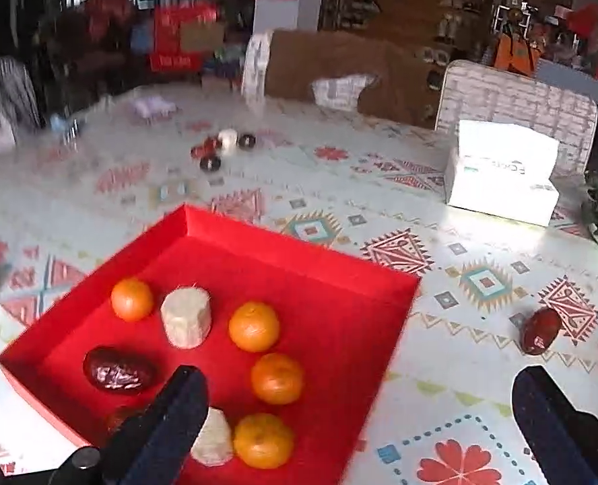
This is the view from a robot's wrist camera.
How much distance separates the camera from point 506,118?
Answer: 868 millimetres
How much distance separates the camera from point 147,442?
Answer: 76 millimetres
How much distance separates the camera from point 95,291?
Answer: 305 millimetres
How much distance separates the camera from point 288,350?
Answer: 291 millimetres
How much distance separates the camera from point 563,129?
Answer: 832 millimetres
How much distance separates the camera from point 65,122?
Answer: 656 millimetres
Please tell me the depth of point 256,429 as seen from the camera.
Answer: 206 millimetres
